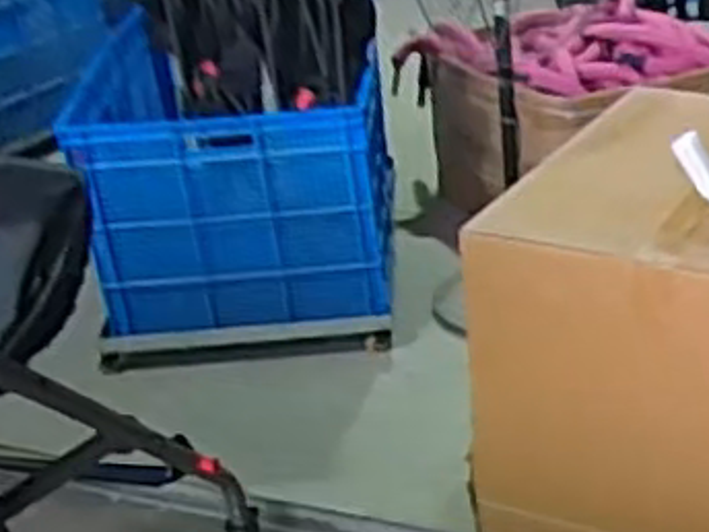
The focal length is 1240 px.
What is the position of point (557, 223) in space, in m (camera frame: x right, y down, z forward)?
(0.290, -0.062, 1.779)

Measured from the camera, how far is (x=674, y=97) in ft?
6.808

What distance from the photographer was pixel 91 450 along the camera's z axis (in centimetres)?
107.1

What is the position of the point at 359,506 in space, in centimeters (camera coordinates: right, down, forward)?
(1.3, 53.3, 278.3)

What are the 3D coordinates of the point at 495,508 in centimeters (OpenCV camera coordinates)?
(21.6, 37.5, 190.7)

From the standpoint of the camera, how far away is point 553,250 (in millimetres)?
1648

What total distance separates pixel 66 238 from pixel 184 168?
1.912 meters

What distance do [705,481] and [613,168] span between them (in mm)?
506

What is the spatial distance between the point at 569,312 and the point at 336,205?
1.223 metres

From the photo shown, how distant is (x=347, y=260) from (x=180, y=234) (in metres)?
0.365

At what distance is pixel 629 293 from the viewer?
1636mm

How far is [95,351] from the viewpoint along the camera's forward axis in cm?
291.8

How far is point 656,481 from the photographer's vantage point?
68.23 inches

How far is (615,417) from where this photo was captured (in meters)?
1.715

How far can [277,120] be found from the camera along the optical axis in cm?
290.4

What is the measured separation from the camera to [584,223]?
1.779 m
